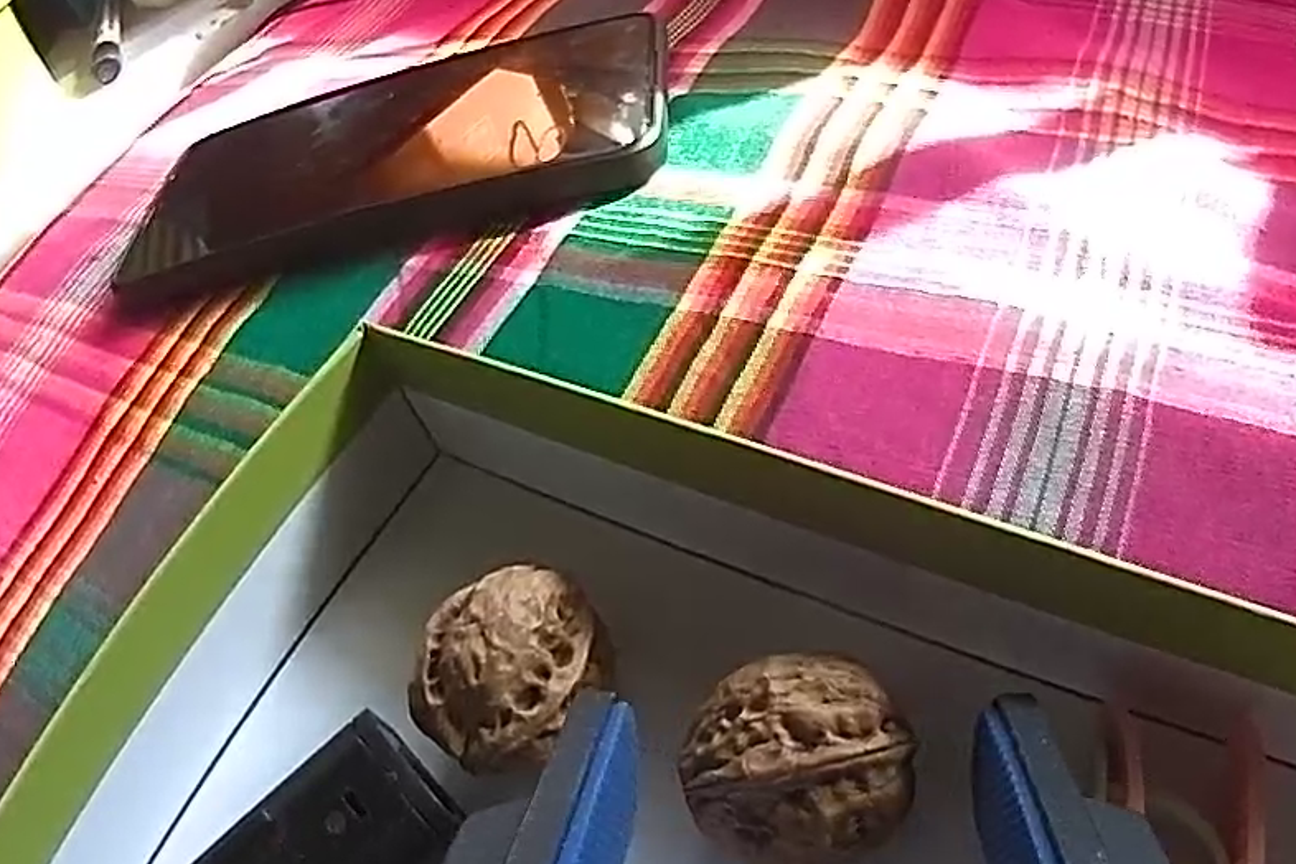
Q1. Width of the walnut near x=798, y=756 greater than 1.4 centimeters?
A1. Yes

